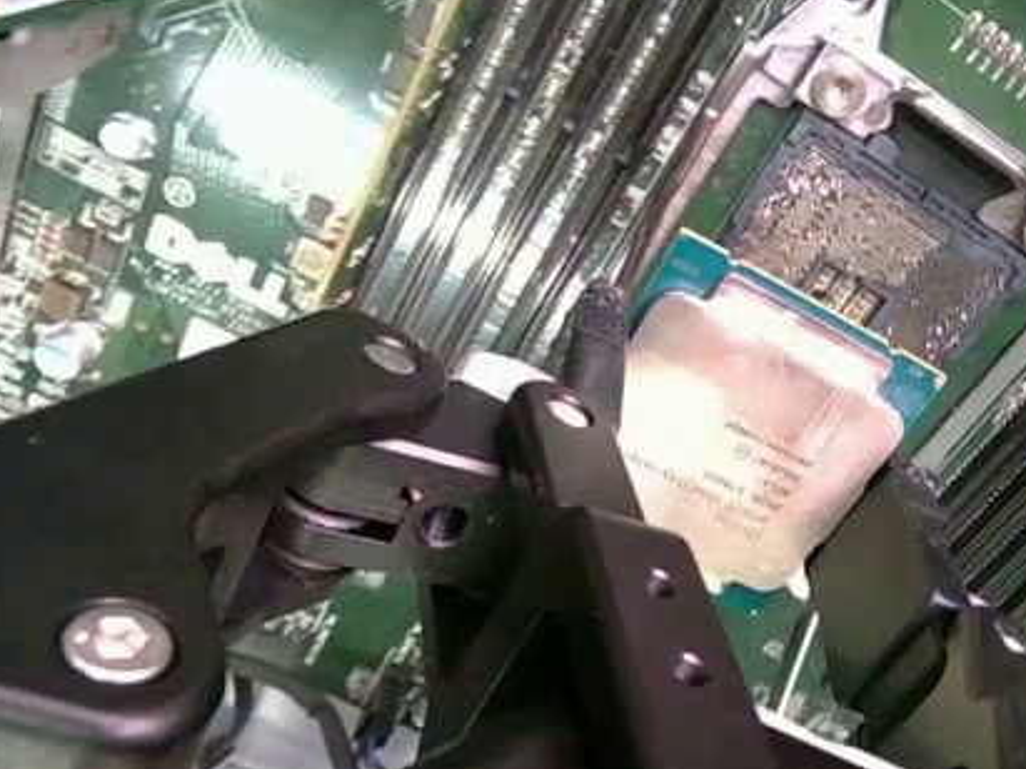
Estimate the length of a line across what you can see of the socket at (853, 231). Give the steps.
Actual span ≈ 5.1 cm
Edge pixels: (757, 173), (994, 317)
Span in the image = sqrt((994 - 757)^2 + (317 - 173)^2) = 277 px
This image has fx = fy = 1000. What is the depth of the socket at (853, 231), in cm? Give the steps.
Distance = focal length * actual span / span in the image = 1000 * 5.1 / 277 = 18.4 cm
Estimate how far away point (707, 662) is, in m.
0.080
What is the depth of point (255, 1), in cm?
15.6
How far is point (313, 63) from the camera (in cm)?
16.1
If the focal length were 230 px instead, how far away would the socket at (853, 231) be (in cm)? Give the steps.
Distance = focal length * actual span / span in the image = 230 * 5.1 / 277 = 4.2 cm
